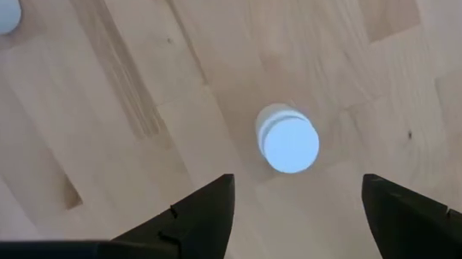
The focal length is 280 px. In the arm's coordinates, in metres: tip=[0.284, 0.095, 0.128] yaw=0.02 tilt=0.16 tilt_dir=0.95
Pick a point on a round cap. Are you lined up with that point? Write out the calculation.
Round cap: pixel (8, 6)
Where the gripper would land: (267, 122)
Offset right in the picture ≈ -0.186 m
Offset up in the picture ≈ 0.089 m
Picture right, in the arm's axes = (cos(yaw), sin(yaw)) = (cos(0.02), sin(0.02)) = (1.000, 0.020)
Picture up, in the arm's axes = (-sin(yaw), cos(yaw)) = (-0.020, 1.000)
Move = offset right × picture right + offset up × picture up = -0.186 × (1.000, 0.020) + 0.089 × (-0.020, 1.000) = (-0.188, 0.085) m
Goal = tip + move = (0.284, 0.095) + (-0.188, 0.085) = (0.096, 0.180) m
Distance to move = √((-0.188)² + 0.085²) = 0.206 m
Lined up (within 0.02 m)? 0.206 ≥ 0.02, so no
